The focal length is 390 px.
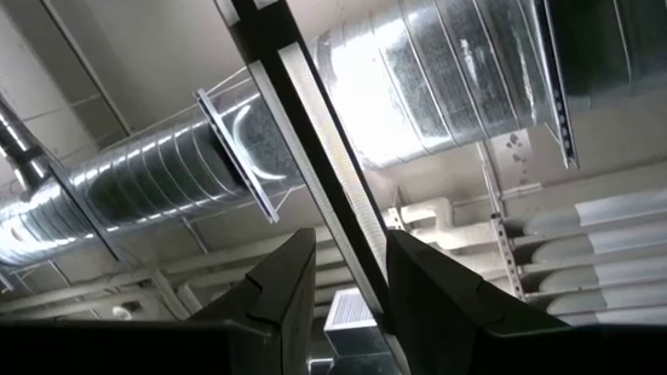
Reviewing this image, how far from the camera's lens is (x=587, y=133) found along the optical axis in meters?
1.700

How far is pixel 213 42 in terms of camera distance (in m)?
1.666

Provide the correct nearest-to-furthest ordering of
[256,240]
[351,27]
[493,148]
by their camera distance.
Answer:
[351,27] → [493,148] → [256,240]

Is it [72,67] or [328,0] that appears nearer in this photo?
[328,0]

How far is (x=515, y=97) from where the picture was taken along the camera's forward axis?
2.948 ft

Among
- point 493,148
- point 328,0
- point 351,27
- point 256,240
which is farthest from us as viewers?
point 256,240

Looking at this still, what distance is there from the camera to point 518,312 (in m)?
0.064

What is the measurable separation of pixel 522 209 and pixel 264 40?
5.127 ft

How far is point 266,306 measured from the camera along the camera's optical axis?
0.063 m

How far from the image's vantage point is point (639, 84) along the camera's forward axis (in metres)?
0.845

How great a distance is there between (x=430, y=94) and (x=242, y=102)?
53.8cm

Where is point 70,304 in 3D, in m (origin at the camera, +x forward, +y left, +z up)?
(2.910, 2.015, -0.896)

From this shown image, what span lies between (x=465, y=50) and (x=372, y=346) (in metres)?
1.704

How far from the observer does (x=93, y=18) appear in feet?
5.640

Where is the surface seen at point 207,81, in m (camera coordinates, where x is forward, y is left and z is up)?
(1.754, 0.575, 0.483)

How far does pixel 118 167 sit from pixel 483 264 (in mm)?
1591

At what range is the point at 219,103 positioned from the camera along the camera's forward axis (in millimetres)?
1204

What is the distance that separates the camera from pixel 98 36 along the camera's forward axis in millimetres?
1753

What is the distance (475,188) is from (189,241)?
5.847ft

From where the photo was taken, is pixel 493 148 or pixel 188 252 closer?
pixel 493 148

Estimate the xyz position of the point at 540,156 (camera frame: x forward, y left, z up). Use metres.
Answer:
(1.792, -0.930, 0.140)

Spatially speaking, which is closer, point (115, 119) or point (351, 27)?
point (351, 27)

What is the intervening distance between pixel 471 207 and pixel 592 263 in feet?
1.762
